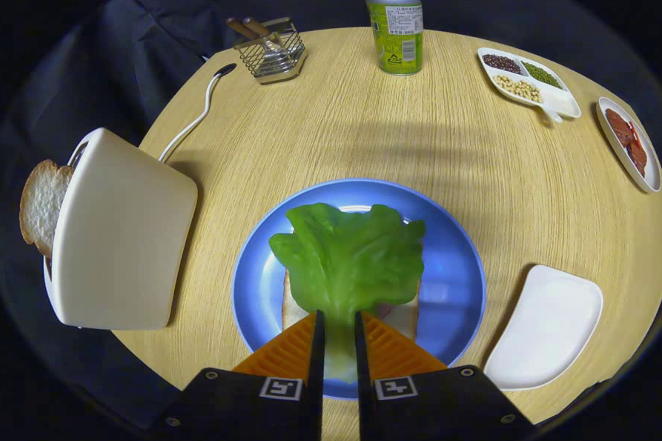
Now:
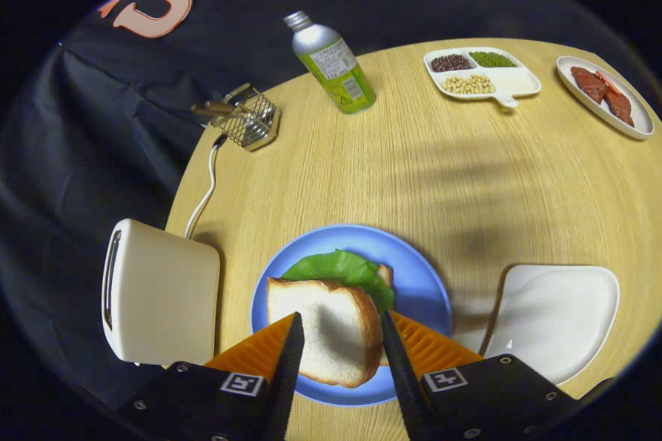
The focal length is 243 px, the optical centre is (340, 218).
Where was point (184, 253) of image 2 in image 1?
[157, 179]
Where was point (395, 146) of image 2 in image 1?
[437, 117]
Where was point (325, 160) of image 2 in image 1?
[355, 110]
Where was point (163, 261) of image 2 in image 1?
[130, 184]
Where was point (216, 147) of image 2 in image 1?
[219, 76]
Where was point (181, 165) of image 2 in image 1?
[169, 92]
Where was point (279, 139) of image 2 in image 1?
[301, 78]
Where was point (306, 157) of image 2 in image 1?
[333, 102]
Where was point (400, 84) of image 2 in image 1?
[448, 64]
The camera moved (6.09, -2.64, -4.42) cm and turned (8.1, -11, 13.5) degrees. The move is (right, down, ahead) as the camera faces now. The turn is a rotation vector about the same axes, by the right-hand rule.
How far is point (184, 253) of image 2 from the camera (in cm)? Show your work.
Same point in image 1: (157, 179)
Lens distortion: too large to triangulate
Depth ≈ 27.3 cm
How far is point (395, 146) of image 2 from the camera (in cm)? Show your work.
Same point in image 1: (437, 117)
Lens distortion: too large to triangulate
Depth ≈ 28.1 cm
